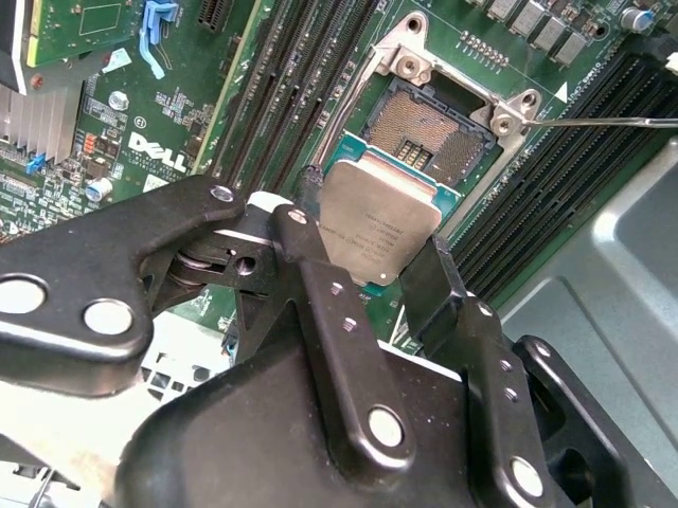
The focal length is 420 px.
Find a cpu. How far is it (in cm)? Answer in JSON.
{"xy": [376, 222], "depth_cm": 14.4}
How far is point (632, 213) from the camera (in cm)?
18.6
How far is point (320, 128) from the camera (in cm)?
17.7
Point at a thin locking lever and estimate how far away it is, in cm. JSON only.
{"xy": [594, 121], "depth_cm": 13.9}
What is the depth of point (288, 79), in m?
0.17
